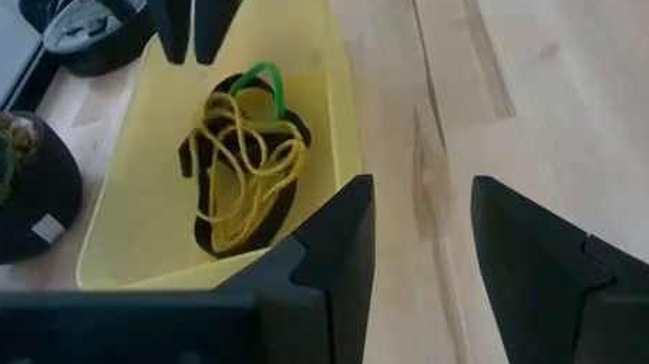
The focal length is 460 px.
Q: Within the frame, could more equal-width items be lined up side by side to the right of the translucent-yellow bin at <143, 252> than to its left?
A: yes
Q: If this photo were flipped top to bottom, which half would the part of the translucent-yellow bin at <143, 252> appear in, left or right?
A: left
